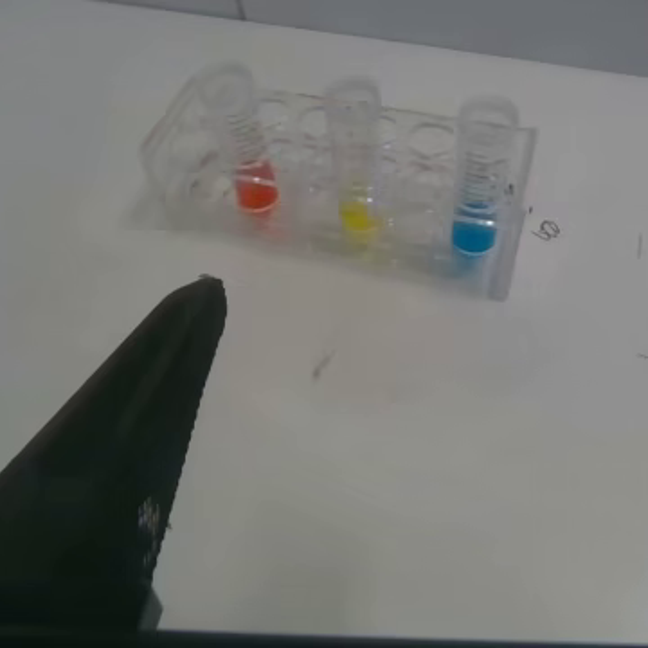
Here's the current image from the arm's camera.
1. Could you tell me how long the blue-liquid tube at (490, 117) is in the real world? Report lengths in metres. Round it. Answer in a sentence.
The true length of the blue-liquid tube at (490, 117), not its pixel size, is 0.09 m.
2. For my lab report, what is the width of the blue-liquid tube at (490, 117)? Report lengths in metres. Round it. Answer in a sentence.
Edge to edge, the blue-liquid tube at (490, 117) spans 0.03 m.
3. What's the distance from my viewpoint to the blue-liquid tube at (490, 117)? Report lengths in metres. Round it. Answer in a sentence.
In this image, the depth of the blue-liquid tube at (490, 117) is roughly 0.29 m.
